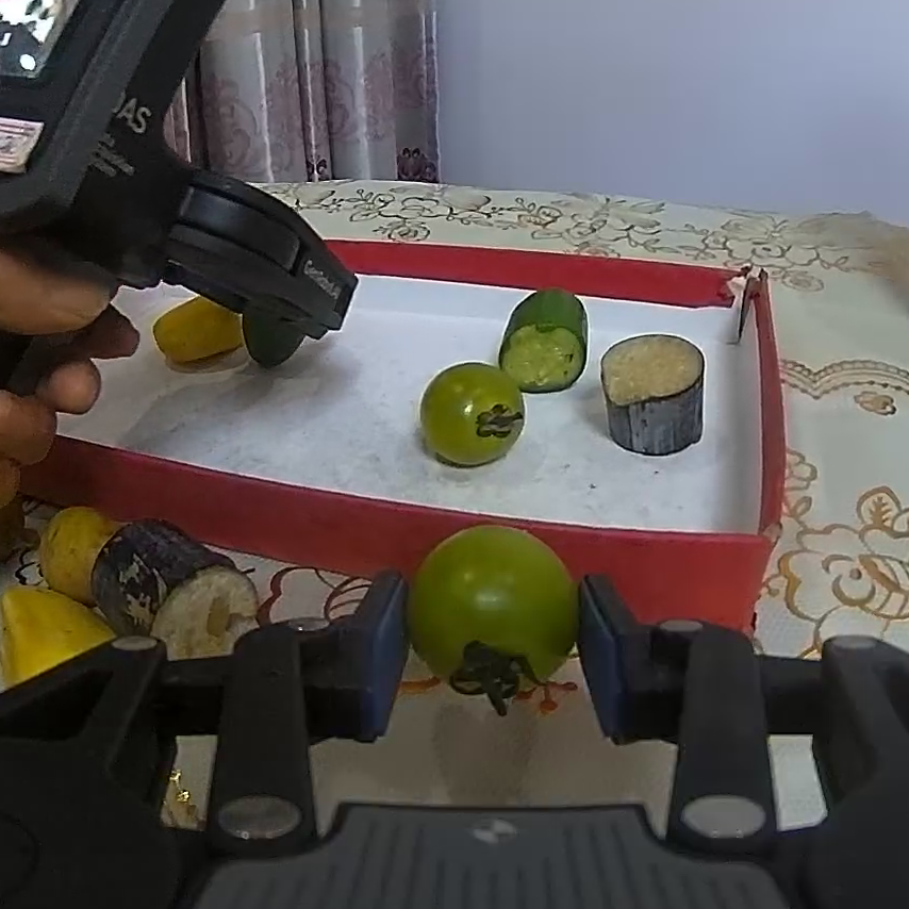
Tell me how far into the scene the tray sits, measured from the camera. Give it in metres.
0.276 m.

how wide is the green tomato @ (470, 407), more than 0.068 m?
No.

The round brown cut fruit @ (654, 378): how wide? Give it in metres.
0.033 m.

